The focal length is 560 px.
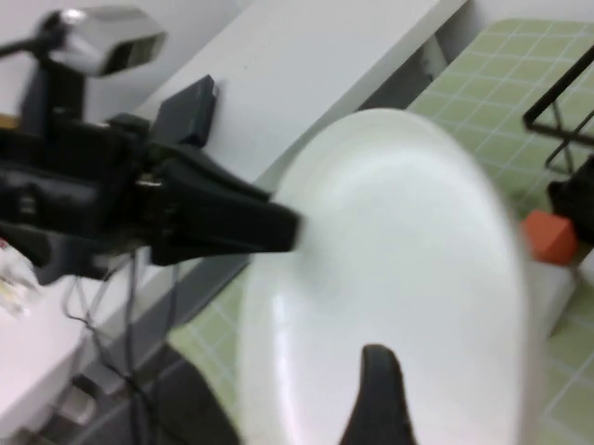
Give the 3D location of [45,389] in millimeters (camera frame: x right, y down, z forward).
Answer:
(-330, 206, 752)

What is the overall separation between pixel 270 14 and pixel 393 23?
414mm

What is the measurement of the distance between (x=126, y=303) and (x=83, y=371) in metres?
0.112

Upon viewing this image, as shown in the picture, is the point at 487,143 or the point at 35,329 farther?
the point at 35,329

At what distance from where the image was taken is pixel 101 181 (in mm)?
260

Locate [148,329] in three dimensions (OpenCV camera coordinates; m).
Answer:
(-0.207, 0.135, 0.801)

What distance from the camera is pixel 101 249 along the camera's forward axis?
269 millimetres

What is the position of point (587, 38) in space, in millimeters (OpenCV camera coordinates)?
(308, -207, 597)

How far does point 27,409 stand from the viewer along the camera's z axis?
2.461 feet

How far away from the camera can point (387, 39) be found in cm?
84.6

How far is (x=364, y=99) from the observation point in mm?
838

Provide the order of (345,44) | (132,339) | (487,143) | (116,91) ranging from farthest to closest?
(116,91) > (345,44) > (132,339) > (487,143)

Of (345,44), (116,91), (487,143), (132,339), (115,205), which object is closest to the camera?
(115,205)

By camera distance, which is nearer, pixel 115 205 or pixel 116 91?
pixel 115 205

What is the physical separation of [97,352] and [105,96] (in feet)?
2.913

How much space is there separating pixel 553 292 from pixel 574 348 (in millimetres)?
43

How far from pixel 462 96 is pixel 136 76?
1.048m

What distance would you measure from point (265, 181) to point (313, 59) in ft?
0.852

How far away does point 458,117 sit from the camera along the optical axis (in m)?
0.637

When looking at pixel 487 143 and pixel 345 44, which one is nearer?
pixel 487 143

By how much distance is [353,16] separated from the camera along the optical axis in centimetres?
96.3

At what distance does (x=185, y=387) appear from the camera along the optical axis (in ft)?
5.562

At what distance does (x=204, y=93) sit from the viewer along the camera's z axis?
1040mm
